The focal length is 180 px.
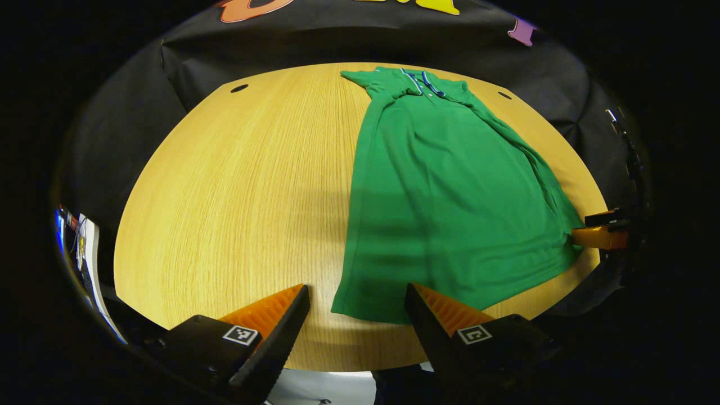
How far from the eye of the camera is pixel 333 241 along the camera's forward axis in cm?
13.9

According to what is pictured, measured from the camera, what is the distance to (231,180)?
0.157 metres

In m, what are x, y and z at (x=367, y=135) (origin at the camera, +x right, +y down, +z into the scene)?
(0.008, -0.087, 0.184)

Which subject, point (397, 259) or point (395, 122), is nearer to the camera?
point (397, 259)

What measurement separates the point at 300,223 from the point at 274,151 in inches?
4.19

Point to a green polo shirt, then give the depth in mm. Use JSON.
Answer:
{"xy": [444, 197], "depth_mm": 156}

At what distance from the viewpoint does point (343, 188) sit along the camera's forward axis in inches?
6.38

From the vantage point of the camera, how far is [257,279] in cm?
11.7

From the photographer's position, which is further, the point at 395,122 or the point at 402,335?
the point at 395,122

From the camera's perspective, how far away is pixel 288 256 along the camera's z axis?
130mm

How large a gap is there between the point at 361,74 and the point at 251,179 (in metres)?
0.314

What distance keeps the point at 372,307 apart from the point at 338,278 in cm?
3.8

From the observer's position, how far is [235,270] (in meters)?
0.118

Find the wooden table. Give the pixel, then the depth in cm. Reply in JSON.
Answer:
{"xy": [236, 191], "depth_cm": 15.2}

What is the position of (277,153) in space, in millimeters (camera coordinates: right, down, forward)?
(-93, -64, 178)

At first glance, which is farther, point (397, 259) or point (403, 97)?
point (403, 97)

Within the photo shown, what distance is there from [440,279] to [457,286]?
0.057 ft

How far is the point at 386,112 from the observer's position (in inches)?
8.25

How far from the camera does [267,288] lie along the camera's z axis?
0.115 m
